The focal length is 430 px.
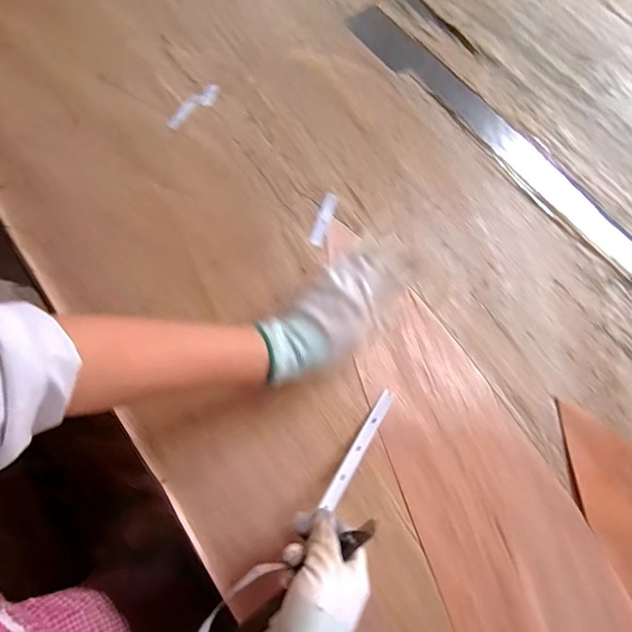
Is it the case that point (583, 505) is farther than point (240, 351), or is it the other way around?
point (583, 505)

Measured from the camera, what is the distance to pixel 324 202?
518mm

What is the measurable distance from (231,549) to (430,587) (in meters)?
0.203

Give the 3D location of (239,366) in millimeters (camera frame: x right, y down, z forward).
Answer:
(-67, 44, 375)

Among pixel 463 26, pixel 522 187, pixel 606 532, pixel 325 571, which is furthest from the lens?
pixel 463 26

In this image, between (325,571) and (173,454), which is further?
(173,454)

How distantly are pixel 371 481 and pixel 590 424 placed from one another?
0.238 meters

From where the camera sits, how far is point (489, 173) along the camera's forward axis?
0.532 meters

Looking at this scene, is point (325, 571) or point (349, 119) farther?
point (349, 119)

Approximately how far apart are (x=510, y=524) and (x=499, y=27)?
2.092ft

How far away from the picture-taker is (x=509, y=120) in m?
0.556

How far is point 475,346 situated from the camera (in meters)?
0.480

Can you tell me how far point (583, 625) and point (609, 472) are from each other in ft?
0.493

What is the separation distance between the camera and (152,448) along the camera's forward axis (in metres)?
0.486

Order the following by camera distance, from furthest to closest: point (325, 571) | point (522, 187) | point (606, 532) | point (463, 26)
point (463, 26), point (522, 187), point (606, 532), point (325, 571)

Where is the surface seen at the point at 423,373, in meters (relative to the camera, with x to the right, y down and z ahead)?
(0.118, 0.063, 0.471)

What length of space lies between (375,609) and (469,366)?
26.6 cm

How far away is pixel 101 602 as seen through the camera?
522mm

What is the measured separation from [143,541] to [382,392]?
856 millimetres

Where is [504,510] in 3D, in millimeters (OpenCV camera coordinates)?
(193, 199, 439)

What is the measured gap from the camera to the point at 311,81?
0.571 metres

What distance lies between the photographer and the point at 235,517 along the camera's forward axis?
17.71 inches

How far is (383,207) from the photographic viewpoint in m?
0.519
